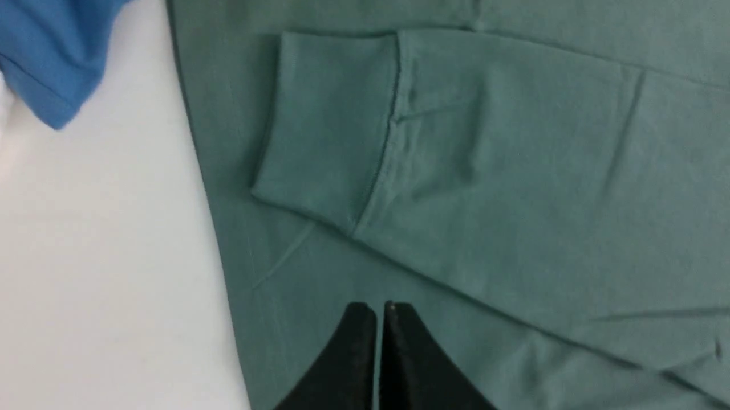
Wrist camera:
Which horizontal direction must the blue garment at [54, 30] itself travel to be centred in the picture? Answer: right
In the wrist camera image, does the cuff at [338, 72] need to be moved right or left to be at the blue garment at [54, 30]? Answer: left
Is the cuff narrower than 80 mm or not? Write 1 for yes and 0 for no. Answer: 1
